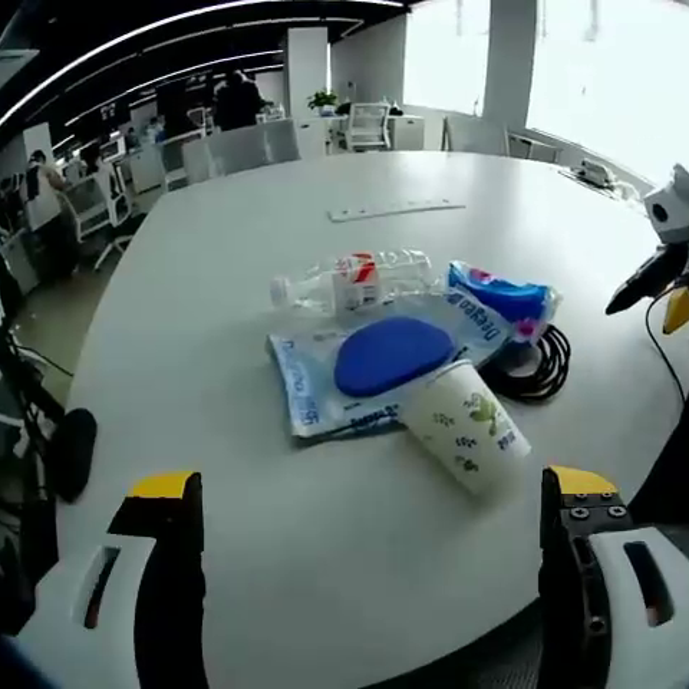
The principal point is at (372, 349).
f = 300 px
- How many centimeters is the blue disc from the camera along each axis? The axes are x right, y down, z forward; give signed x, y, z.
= (1.9, 0.8, 27.2)
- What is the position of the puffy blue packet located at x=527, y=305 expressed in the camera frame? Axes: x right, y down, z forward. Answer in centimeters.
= (15.7, -3.7, 27.8)
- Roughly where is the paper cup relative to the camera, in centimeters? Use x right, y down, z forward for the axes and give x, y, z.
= (5.2, 4.5, 18.4)
